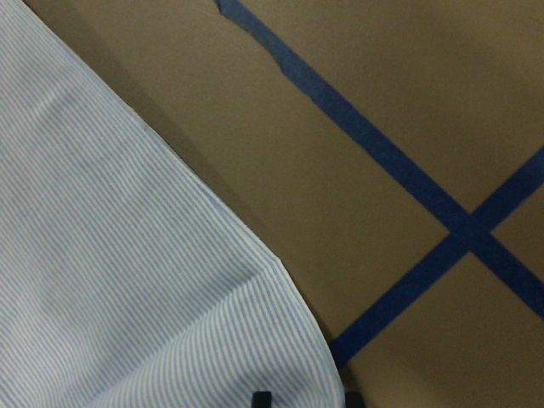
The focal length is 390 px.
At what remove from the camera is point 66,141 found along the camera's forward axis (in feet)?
0.636

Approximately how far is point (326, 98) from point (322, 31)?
2.9cm

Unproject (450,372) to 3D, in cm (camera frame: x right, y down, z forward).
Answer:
(7.0, 6.7, 15.5)

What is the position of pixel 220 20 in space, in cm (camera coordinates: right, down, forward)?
(-2.4, -8.2, 17.8)

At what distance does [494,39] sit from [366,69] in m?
0.049

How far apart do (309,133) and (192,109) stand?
2.20 inches

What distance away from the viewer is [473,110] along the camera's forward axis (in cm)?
15.4

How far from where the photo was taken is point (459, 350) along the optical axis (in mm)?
154

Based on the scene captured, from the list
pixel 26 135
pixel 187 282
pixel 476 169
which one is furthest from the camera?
pixel 26 135

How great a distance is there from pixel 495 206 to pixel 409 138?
0.042m

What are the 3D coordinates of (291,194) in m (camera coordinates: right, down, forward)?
(0.008, -0.004, 0.170)

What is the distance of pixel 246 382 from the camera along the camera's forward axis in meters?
0.160

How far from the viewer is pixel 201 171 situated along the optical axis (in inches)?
7.06

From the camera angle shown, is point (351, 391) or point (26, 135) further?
point (26, 135)

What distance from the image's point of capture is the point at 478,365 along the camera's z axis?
153 millimetres

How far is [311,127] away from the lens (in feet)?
0.552

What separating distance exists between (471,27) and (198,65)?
11.5 centimetres

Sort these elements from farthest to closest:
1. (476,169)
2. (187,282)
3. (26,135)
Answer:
(26,135)
(187,282)
(476,169)

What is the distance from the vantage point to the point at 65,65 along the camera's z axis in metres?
0.194

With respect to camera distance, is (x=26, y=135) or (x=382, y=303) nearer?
(x=382, y=303)

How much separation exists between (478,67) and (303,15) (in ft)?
0.243

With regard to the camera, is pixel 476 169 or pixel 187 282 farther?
pixel 187 282

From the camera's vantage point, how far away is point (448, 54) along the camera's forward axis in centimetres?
15.6
